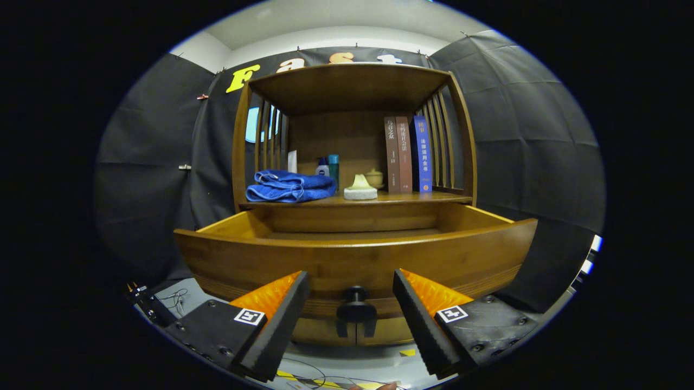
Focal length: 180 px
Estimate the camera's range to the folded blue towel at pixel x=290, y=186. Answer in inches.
14.6 inches

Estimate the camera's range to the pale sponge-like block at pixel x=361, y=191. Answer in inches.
14.6 inches

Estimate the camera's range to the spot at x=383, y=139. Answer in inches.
25.7 inches

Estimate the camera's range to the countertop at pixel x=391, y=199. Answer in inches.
14.3 inches

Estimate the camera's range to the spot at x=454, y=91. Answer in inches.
12.3 inches

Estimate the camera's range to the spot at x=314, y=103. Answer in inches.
21.0 inches

